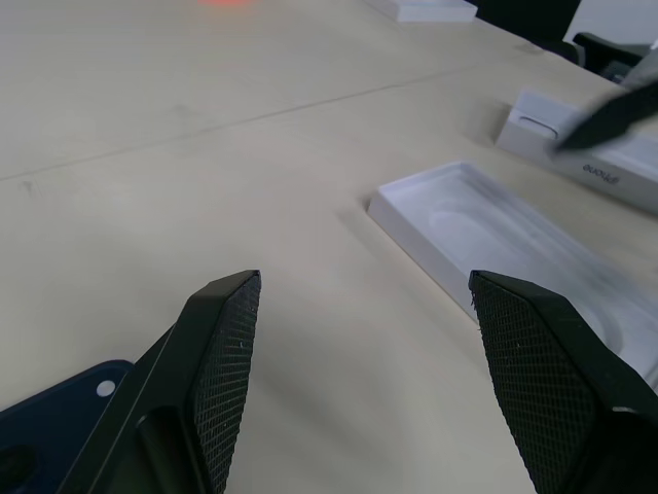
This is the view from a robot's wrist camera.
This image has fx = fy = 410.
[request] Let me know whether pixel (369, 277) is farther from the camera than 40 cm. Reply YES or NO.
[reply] NO
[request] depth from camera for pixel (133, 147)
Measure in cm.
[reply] ~24.7 cm
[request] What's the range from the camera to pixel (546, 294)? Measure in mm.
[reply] ~78 mm
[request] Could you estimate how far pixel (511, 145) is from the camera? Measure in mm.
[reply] ~343 mm
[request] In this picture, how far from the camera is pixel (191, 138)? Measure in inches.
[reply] ~10.5 in
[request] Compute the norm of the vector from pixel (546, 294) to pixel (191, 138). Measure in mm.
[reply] ~245 mm
